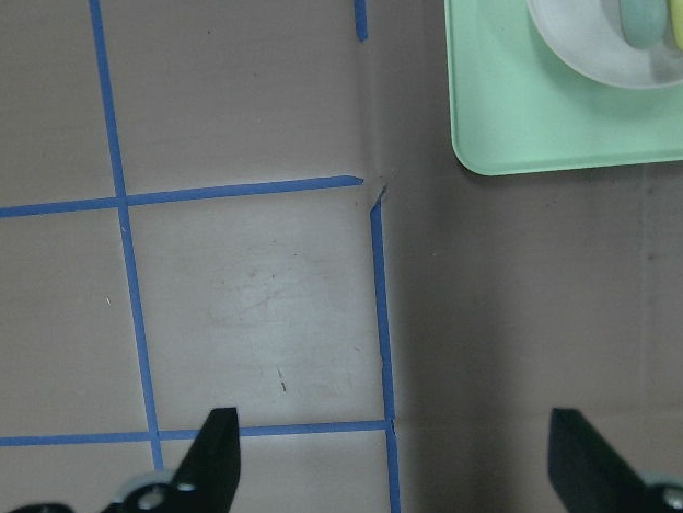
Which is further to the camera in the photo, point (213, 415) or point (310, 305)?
point (310, 305)

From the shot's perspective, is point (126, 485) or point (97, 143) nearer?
point (97, 143)

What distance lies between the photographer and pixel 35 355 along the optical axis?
52.7 cm

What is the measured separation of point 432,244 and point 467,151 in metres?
0.090

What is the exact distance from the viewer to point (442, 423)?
0.502 m

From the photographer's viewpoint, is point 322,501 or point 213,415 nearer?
point 213,415

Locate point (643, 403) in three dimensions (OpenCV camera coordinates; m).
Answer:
(0.287, 0.140, 0.482)

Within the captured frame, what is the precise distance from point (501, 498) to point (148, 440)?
0.364 metres

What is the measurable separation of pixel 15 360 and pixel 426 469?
0.434 m

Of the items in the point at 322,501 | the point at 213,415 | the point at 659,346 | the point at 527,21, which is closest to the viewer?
the point at 213,415

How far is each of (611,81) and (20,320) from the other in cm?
60.5

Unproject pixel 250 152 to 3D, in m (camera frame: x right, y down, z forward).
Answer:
(-0.085, -0.096, 0.478)

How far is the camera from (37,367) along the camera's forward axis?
0.528 metres

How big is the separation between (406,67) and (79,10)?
30.4 centimetres

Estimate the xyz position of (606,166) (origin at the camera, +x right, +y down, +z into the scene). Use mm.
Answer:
(235, -80, 449)

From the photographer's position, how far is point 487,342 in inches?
19.14

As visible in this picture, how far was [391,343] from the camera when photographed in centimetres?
49.4

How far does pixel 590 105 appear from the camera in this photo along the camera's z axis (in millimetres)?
445

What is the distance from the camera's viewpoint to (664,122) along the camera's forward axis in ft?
1.449

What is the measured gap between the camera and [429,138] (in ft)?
1.518

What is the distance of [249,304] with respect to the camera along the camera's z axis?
19.64 inches

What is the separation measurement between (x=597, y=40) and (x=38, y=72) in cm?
50.6

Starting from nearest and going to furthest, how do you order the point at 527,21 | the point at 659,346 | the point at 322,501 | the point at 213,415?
the point at 213,415 < the point at 527,21 < the point at 659,346 < the point at 322,501
